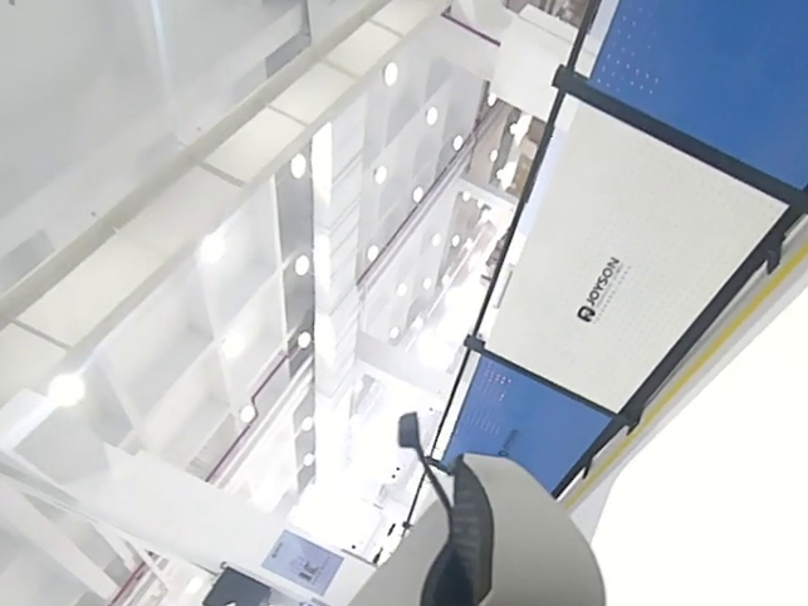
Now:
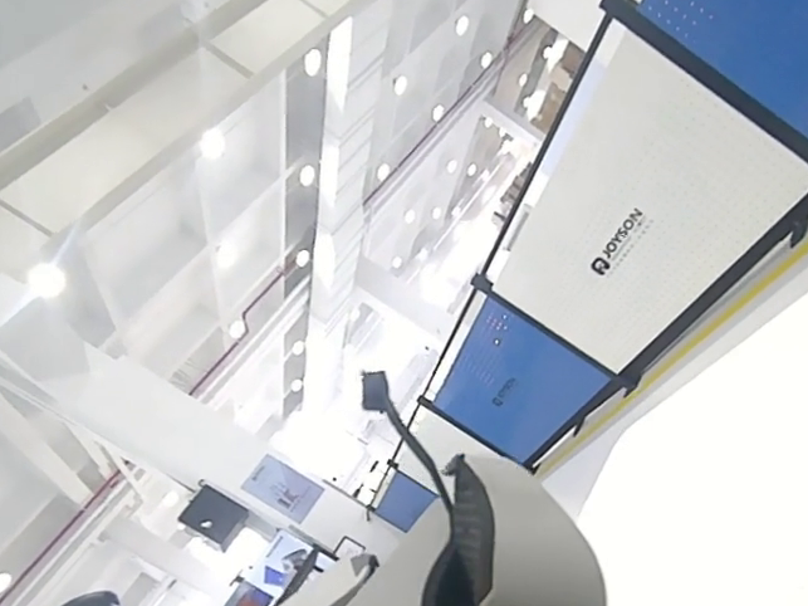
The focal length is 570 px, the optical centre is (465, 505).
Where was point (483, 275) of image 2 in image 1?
[474, 335]
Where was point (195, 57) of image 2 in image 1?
[191, 175]
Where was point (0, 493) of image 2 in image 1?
[30, 597]
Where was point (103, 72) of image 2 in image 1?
[109, 199]
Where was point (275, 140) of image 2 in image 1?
[270, 237]
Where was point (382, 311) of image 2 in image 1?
[384, 379]
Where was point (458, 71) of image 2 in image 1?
[432, 155]
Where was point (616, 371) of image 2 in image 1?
[616, 411]
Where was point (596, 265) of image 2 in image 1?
[582, 314]
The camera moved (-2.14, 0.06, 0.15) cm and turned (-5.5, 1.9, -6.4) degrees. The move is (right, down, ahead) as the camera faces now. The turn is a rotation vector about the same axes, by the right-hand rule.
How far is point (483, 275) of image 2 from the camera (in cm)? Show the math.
Match in image 1: (474, 335)
Lens distortion: small
Corrected for the turn = (474, 335) rotated by (5.5, -1.9, 6.4) degrees = (478, 275)
Shift in x = 478 − 483 = -5 px, too small to triangulate
Estimated depth ≈ 284.3 cm
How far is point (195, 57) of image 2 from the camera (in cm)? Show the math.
Match in image 1: (191, 175)
Lens distortion: small
Corrected for the turn = (191, 175) rotated by (5.5, -1.9, 6.4) degrees = (193, 58)
Shift in x = 193 − 195 = -2 px, too small to triangulate
Estimated depth ≈ 564.5 cm
